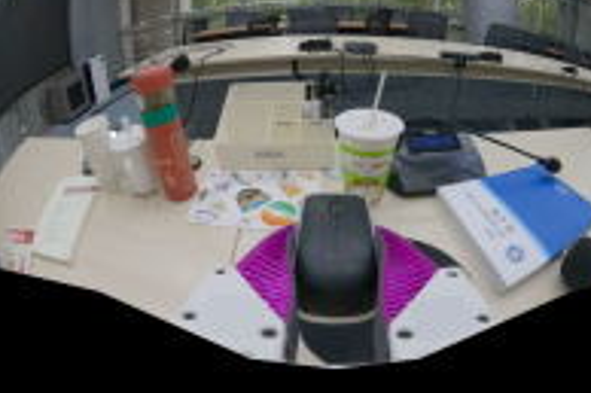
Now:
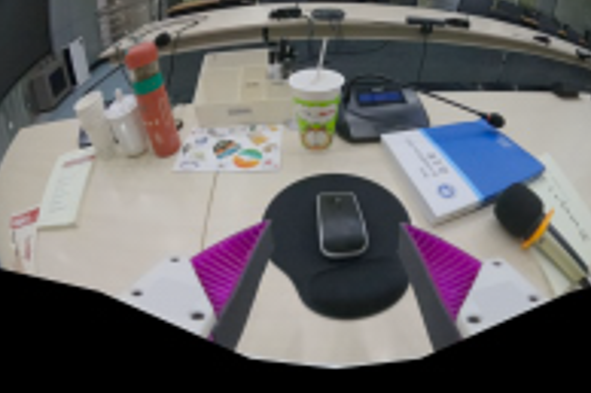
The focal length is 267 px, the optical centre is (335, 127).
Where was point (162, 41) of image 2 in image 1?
[180, 66]
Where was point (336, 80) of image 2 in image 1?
[394, 126]
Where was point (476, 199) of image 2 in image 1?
[544, 259]
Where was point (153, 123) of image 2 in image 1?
[164, 162]
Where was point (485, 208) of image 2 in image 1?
[551, 266]
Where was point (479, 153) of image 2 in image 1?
[541, 204]
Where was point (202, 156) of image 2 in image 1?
[222, 207]
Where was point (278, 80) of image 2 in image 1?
[317, 120]
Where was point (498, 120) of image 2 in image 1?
[556, 164]
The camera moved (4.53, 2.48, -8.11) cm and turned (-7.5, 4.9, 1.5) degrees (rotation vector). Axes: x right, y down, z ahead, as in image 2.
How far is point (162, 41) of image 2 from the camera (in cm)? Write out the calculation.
Same point in image 1: (180, 66)
Lens distortion: too large to triangulate
Depth by eye ≈ 43.6 cm
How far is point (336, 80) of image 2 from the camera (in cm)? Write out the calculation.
Same point in image 1: (394, 126)
Lens distortion: small
With the camera's turn undone = (394, 126) rotated by (7.5, -4.9, -1.5) degrees = (370, 90)
Shift in x = 370 − 336 = 34 px
Pixels from centre = 370 − 335 = 35 px
Depth = (focal length × move right − pixels from centre × move ahead) / shift = (267 × 4.53 − 35 × (-8.11)) / 34 = (1209.51 − (-283.85)) / 34 = 1493.36 / 34 = 43.9 cm
